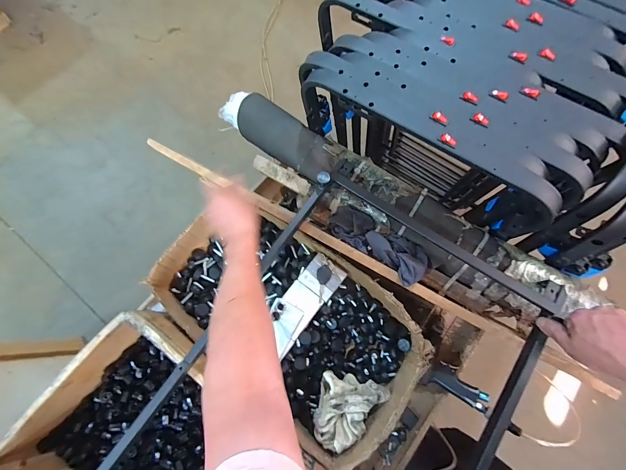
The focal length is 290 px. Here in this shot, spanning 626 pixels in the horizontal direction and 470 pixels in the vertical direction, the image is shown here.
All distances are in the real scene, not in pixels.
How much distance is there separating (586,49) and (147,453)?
112.9 centimetres

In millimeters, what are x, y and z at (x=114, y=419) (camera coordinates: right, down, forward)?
(-421, 391, 608)

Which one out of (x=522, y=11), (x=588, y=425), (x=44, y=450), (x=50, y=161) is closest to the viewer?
(x=522, y=11)

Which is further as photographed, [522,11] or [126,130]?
[126,130]

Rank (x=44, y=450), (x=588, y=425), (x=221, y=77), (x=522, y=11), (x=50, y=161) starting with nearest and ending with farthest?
(x=522, y=11)
(x=44, y=450)
(x=588, y=425)
(x=50, y=161)
(x=221, y=77)

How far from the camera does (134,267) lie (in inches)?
57.76

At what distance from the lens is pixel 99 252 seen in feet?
4.754

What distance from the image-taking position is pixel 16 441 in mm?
537

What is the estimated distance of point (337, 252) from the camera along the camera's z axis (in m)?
0.617

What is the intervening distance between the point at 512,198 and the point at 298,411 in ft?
1.969

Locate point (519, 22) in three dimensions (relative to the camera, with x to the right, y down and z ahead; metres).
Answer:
(0.365, -0.377, 0.507)

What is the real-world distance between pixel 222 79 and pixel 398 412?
2023 mm

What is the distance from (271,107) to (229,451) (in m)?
0.670

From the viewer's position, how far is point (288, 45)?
1.863 meters

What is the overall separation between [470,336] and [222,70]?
2.016 meters

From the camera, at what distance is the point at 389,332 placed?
26.08 inches

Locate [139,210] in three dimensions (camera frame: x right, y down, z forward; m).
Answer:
(-0.935, -0.133, 1.540)

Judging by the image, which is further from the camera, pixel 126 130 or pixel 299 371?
pixel 126 130

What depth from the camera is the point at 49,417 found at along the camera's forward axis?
0.586 m

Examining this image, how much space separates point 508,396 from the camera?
47.5cm

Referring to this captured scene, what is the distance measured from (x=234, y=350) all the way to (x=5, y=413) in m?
0.901

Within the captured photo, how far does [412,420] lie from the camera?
678 millimetres

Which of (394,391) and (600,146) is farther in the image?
(394,391)
